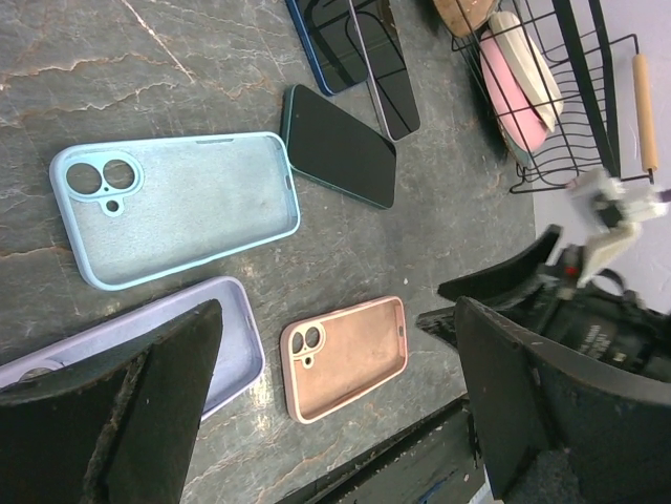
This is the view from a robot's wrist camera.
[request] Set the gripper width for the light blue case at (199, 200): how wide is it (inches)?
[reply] 3.0 in
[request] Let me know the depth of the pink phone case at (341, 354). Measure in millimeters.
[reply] 349 mm
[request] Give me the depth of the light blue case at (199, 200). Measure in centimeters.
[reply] 26.1 cm
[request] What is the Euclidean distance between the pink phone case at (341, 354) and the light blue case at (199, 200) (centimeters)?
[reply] 17.3 cm
